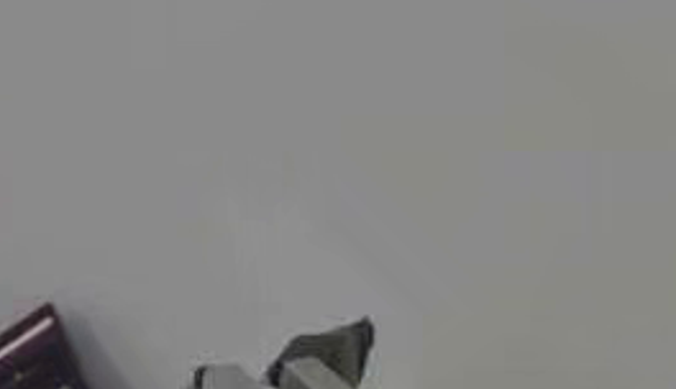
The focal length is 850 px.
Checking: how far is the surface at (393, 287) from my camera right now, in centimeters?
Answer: Approximately 72.6 cm
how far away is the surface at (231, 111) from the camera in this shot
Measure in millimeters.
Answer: Approximately 753 mm
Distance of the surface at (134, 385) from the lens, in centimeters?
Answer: Approximately 84.0 cm
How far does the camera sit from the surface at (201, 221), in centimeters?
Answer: Approximately 78.5 cm
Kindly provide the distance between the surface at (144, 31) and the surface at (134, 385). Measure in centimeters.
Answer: Approximately 32.4 cm
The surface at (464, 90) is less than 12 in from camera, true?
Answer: No
